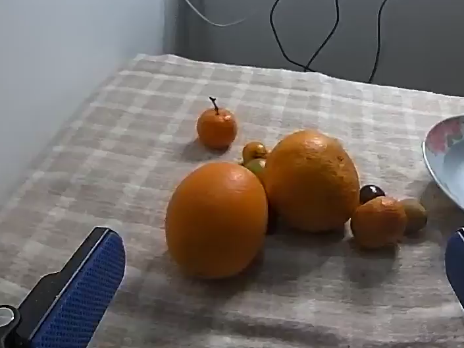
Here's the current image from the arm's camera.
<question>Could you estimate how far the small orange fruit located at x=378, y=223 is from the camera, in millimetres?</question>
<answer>261 millimetres</answer>
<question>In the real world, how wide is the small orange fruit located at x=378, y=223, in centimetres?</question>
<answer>3.9 centimetres</answer>
